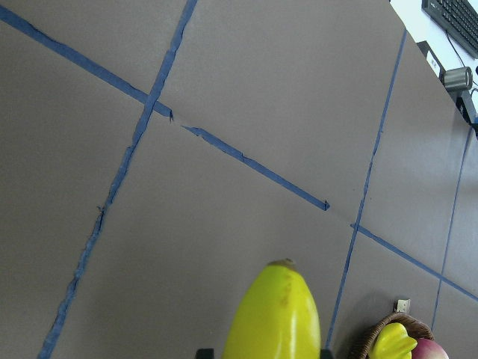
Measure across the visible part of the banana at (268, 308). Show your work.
Real size ≈ 3.5 cm
Edge pixels: (238, 308), (316, 308)
Apparent size = 316 - 238 = 78 px
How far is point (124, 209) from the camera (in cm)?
32.1
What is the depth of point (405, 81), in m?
0.665
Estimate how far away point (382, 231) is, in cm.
62.7
